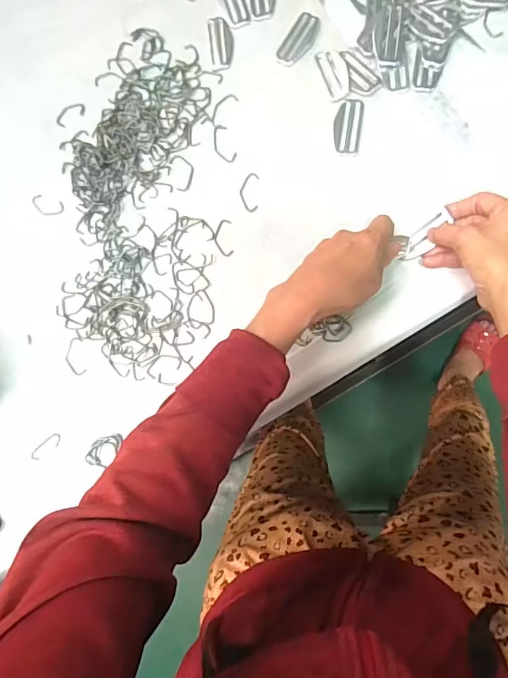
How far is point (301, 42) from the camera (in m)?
0.479
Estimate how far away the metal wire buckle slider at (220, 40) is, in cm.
49.6
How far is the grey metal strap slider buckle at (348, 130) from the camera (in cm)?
46.2
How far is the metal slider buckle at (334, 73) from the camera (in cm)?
46.8
